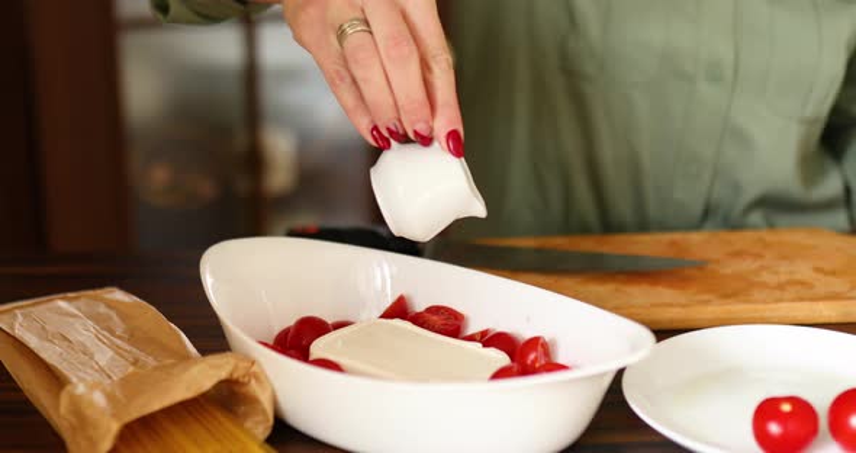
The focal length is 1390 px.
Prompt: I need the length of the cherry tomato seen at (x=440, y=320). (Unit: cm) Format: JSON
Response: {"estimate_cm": 3}

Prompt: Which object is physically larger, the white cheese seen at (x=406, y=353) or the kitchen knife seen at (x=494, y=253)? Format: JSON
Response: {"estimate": "kitchen knife"}

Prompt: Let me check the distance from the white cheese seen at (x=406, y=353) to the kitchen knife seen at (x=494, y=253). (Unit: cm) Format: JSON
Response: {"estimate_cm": 29}

